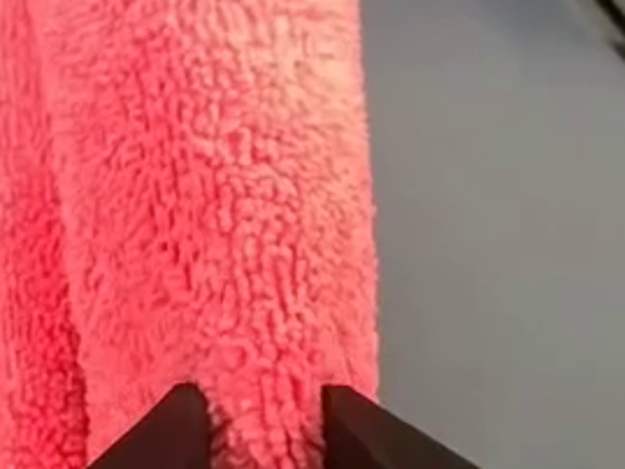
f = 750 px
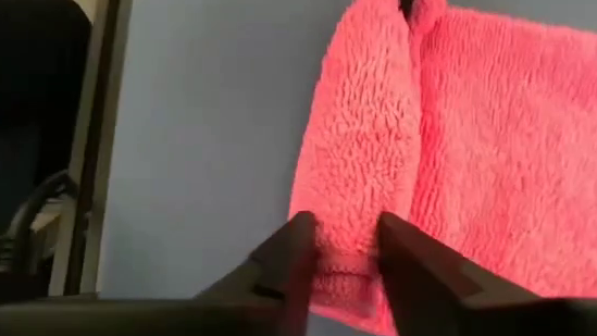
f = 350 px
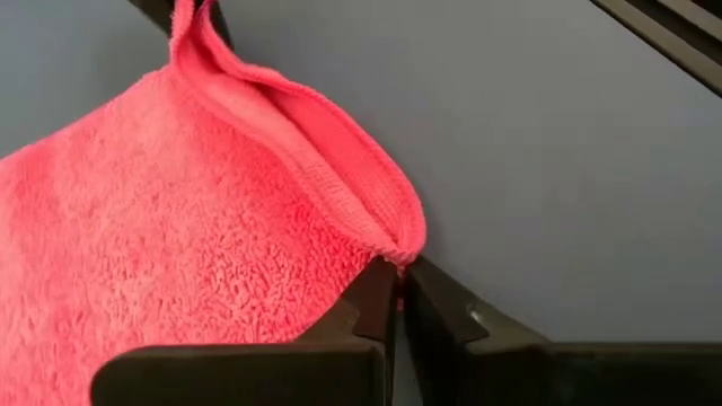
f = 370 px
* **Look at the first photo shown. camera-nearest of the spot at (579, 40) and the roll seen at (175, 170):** The roll seen at (175, 170)
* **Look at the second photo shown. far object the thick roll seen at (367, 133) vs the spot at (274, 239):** The thick roll seen at (367, 133)
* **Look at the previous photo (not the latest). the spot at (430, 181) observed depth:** 151 millimeters
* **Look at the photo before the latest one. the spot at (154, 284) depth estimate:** 167 millimeters
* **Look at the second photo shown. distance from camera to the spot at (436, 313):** 65 millimeters
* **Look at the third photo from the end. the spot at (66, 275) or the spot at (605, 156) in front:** The spot at (66, 275)
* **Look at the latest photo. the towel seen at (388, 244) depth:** 112 millimeters
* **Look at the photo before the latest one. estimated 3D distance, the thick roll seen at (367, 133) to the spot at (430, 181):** 55 millimeters
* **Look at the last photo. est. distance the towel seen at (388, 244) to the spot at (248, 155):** 65 millimeters
